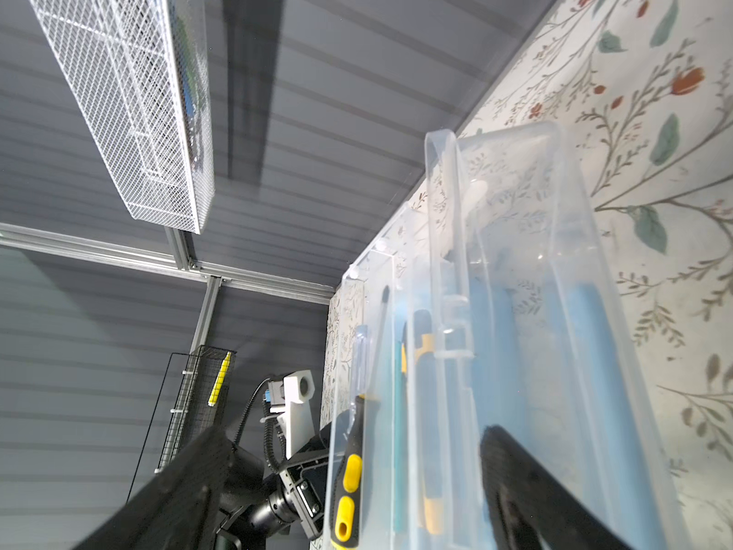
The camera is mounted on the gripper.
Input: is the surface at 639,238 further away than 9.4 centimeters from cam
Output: Yes.
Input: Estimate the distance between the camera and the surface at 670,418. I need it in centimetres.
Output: ~18.6 centimeters.
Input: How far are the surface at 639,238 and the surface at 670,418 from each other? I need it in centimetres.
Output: ~10.5 centimeters.
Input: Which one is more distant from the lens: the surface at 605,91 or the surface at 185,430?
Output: The surface at 185,430.
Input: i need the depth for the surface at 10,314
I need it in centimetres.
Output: ~71.9 centimeters.
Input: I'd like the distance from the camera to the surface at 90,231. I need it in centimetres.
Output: ~77.0 centimeters.
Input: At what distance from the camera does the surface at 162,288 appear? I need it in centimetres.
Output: ~86.2 centimeters.
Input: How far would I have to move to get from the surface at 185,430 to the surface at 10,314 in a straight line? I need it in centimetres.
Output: ~50.2 centimeters.
